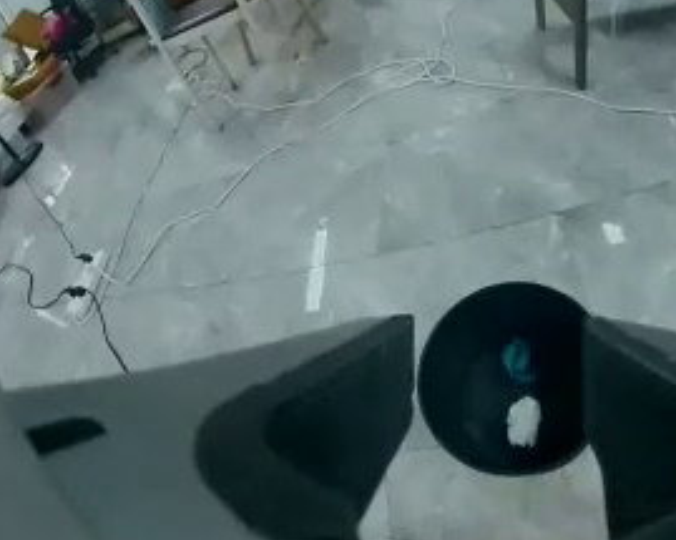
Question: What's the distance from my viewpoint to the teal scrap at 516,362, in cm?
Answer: 58.5 centimetres

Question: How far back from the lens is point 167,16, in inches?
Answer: 52.3 inches

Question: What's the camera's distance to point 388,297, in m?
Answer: 0.795 metres

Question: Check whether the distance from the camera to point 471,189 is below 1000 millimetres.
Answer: yes

